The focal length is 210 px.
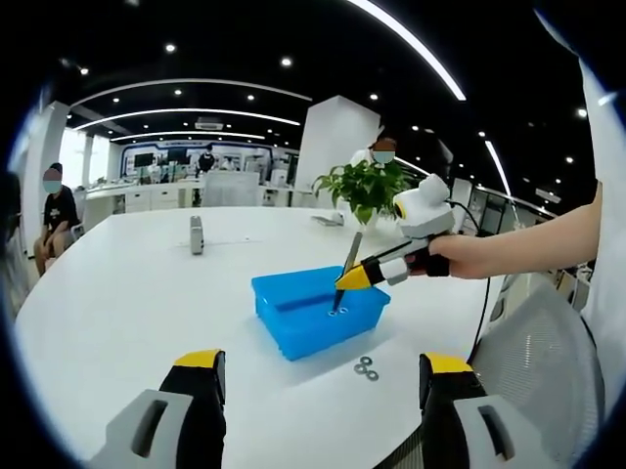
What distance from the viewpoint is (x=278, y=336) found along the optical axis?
21.7 centimetres

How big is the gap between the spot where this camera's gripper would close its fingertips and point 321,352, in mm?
137

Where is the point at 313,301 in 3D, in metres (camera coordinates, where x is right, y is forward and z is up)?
(-0.018, 0.335, -0.078)

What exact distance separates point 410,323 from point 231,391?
288 millimetres

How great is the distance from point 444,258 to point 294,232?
0.557 metres

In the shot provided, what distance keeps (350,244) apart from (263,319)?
476mm

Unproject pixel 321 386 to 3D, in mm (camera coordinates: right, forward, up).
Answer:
(-3, 187, -141)

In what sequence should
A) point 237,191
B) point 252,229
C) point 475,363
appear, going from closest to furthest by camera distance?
point 475,363
point 252,229
point 237,191

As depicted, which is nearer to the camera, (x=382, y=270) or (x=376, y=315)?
(x=382, y=270)

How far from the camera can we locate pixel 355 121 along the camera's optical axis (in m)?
2.749

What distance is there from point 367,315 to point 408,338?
0.088m

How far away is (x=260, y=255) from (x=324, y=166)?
268.0cm

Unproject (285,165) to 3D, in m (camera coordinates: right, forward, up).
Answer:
(-1.011, 4.876, 2.272)

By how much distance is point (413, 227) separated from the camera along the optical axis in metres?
0.245

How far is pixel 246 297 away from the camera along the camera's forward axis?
31.8 centimetres

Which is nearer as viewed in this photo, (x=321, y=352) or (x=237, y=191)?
(x=321, y=352)

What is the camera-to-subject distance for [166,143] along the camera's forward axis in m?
3.484

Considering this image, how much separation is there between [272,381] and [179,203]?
261.8 cm

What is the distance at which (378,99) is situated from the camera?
2.594 metres

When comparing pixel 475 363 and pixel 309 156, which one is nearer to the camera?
pixel 475 363

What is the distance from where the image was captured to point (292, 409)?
0.506ft

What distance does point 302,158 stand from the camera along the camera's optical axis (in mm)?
3294

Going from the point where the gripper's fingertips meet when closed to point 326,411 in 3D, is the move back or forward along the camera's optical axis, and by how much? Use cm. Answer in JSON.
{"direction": "forward", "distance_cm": 4.2}

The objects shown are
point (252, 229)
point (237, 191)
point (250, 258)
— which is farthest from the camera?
point (237, 191)

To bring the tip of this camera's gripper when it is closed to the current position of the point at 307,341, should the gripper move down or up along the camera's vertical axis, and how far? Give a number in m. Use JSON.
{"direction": "down", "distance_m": 0.037}

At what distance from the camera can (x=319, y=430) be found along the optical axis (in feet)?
0.447

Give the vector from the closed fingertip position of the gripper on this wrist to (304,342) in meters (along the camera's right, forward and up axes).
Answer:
(-0.025, 0.093, -0.037)
